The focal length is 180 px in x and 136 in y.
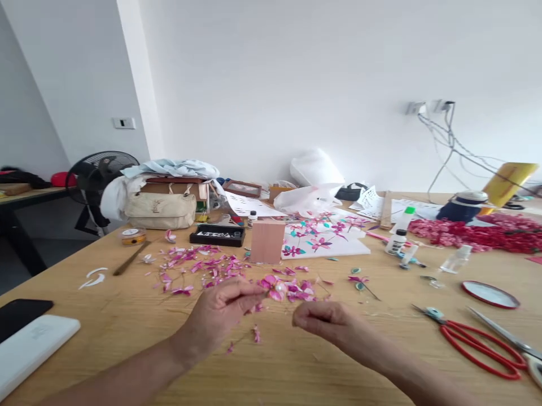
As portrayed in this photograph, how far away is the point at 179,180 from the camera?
0.632 meters

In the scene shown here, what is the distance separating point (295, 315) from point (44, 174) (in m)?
1.775

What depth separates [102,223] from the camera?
1014mm

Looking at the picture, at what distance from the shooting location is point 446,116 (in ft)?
3.826

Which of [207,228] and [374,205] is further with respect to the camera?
[374,205]

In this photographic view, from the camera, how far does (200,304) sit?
0.645ft

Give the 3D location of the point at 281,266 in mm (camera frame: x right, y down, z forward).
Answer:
(23, 209, 448)

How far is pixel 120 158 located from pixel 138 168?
0.465m

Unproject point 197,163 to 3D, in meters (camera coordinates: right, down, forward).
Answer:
(-0.266, -0.192, 0.606)

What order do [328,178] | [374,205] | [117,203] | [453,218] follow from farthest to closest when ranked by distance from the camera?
[328,178]
[374,205]
[453,218]
[117,203]

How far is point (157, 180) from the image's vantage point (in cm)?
61.0

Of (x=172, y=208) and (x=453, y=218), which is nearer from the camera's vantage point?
(x=172, y=208)

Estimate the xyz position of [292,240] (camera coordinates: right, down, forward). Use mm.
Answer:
(58, 141, 520)

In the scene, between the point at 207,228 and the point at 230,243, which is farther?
the point at 207,228

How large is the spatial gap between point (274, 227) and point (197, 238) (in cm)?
26.2

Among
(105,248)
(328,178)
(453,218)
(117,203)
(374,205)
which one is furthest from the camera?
(328,178)

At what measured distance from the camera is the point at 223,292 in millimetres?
205

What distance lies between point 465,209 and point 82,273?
1282mm

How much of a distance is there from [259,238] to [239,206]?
340 mm

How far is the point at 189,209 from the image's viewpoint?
0.597 metres

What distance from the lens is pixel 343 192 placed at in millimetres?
1137

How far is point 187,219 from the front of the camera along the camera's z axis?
0.598 m

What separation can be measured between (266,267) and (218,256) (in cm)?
13.1
